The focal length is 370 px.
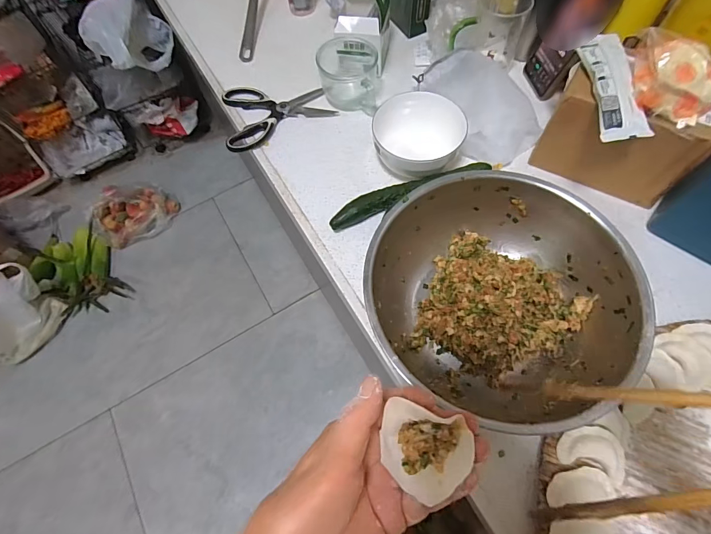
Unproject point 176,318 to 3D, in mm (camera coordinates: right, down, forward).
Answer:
(-635, 183, 1297)

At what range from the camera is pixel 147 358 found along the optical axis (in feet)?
4.108

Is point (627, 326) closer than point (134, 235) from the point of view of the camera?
Yes

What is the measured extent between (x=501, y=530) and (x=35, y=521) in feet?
4.453

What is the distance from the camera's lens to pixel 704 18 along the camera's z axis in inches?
16.14

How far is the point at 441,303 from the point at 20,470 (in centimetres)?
139.8

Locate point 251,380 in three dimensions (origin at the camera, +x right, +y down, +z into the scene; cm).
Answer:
(-34.7, 37.8, 121.9)

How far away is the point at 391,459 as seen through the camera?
229mm

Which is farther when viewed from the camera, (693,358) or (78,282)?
(78,282)

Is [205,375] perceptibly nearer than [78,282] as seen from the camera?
Yes

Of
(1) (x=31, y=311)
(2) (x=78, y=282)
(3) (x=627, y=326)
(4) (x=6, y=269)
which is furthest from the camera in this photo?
(2) (x=78, y=282)

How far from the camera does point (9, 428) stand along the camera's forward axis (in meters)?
1.125

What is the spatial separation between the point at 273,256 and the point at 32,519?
3.447ft

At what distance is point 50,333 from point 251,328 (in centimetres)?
69.2

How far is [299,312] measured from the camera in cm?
128.8

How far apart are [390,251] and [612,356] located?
24.4 cm

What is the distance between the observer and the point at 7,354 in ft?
3.920

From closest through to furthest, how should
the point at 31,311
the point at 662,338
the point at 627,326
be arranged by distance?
the point at 627,326 → the point at 662,338 → the point at 31,311

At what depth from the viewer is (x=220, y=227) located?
145.7cm

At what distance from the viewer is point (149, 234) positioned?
1.432 meters

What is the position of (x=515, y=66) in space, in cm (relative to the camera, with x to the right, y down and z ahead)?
(27.4, -34.4, 62.8)

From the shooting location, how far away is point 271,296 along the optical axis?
1.340 m

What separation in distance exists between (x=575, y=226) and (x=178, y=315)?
126.8 centimetres
